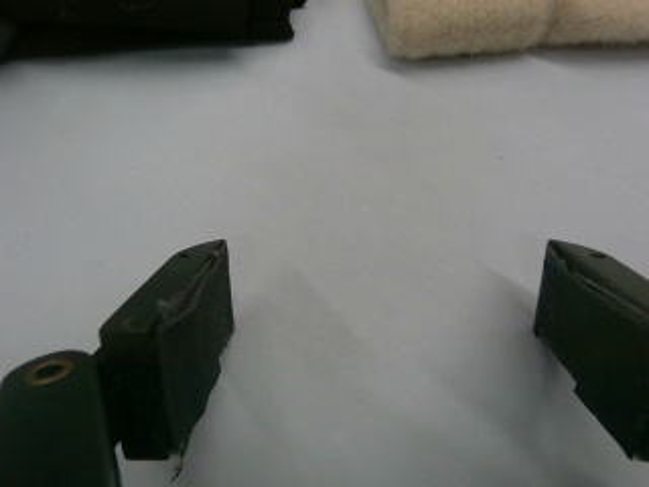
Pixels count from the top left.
[INFO] z offset point (7, 51) from point (562, 114): 2.5 centimetres
[INFO] Euclidean point (562, 114)–point (532, 94): 1.2 centimetres
[INFO] spatial distance point (7, 51) to point (67, 256): 10.0 centimetres
[INFO] shallower of point (512, 321) and point (532, 94): Point (512, 321)
[INFO] far object point (67, 256) vs point (187, 94): Point (187, 94)
[INFO] point (187, 94) to point (392, 329) straight line: 10.3 centimetres
[INFO] depth to point (392, 329): 10.7 centimetres
